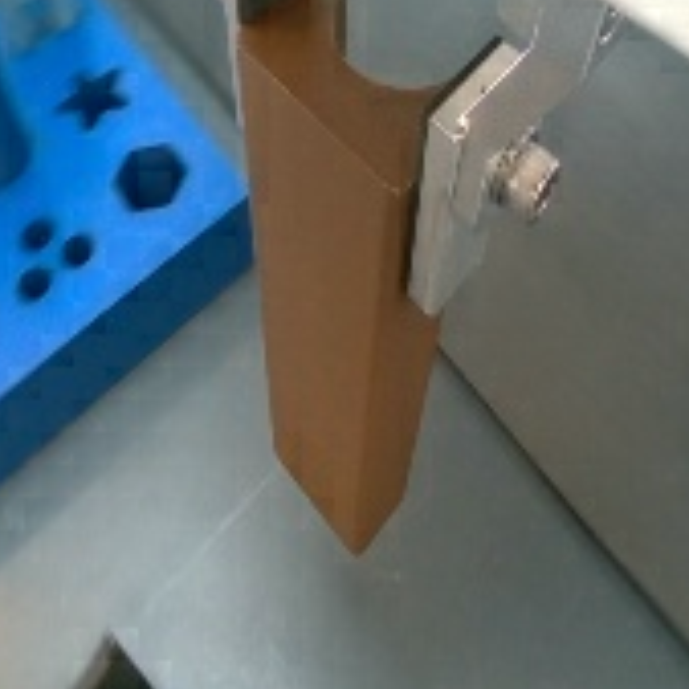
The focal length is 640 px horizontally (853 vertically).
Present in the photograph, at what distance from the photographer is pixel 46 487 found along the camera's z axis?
34.5 centimetres

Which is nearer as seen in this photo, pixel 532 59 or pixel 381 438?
pixel 532 59

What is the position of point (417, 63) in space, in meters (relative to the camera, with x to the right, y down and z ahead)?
(0.044, -0.128, 0.380)

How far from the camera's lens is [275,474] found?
35.5 cm

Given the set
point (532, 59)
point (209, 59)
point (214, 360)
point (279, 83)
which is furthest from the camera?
point (209, 59)

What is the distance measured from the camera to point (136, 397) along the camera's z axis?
370 millimetres

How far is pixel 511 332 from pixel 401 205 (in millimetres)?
256

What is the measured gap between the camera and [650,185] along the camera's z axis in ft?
1.03

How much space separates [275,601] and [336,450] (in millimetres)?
156

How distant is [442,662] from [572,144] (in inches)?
8.23

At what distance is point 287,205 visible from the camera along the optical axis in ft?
0.47

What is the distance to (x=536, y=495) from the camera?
355 millimetres

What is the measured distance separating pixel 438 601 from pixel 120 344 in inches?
7.95

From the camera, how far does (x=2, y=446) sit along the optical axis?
330 millimetres

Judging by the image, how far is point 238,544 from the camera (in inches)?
13.30

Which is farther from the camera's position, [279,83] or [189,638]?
[189,638]

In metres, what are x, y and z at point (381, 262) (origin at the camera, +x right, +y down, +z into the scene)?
(0.007, -0.012, 0.127)

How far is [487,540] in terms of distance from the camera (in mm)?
345

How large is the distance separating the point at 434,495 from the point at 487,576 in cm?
4.1

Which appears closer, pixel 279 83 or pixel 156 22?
pixel 279 83

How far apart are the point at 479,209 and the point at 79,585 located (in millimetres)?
288

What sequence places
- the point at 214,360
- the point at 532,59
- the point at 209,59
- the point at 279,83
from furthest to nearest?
the point at 209,59 > the point at 214,360 > the point at 279,83 > the point at 532,59

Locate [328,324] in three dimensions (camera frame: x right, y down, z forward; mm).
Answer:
(-4, -4, 157)
